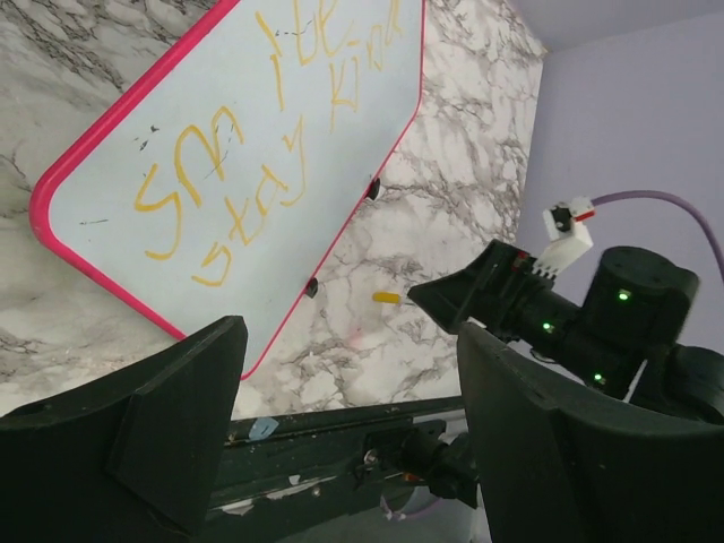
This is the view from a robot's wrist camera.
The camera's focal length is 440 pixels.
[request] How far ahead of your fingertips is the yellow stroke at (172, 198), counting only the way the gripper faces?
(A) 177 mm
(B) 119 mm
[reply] (B)
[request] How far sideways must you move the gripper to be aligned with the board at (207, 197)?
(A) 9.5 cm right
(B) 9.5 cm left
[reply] (B)
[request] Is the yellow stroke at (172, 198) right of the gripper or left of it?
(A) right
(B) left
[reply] (B)
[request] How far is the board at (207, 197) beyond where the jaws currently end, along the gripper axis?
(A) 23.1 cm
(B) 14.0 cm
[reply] (B)
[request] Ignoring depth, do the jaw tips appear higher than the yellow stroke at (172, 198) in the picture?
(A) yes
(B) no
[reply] (B)
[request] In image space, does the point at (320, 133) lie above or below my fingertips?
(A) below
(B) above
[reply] (B)
